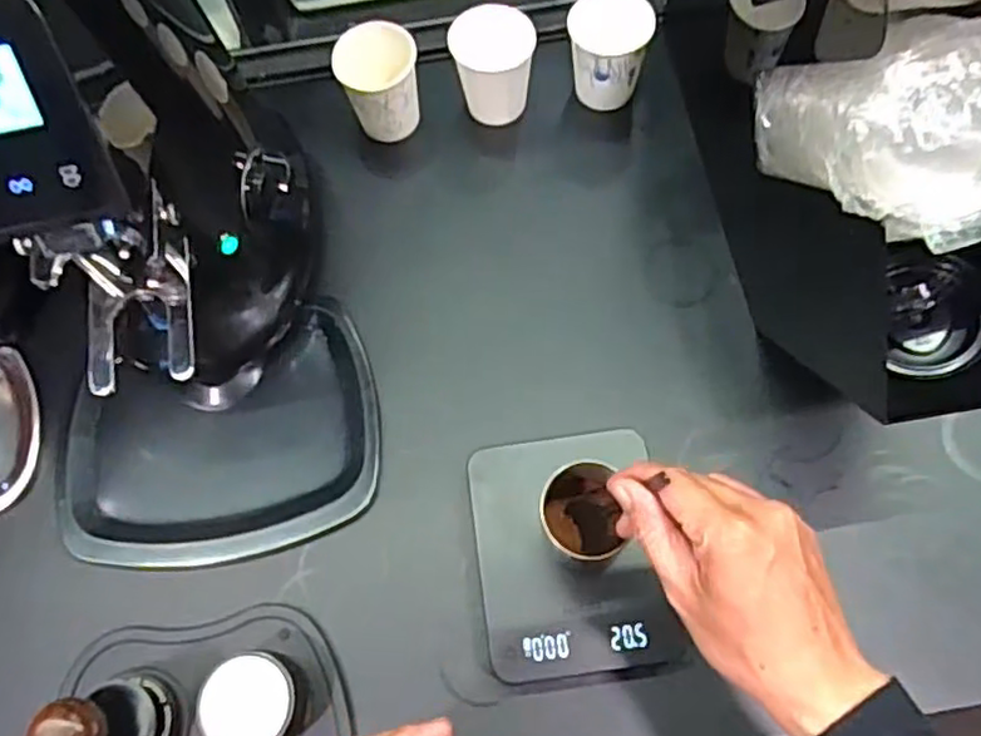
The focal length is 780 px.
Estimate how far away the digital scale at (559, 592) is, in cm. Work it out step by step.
Opposite edges: (557, 438), (590, 675)
Actual size ≈ 16.7 cm
Apparent size = √((590 − 557)² + (675 − 438)²) = 239 px
Distance from the camera = focal length × actual size ÷ apparent size = 780 × 16.7 ÷ 239 = 54.5 cm
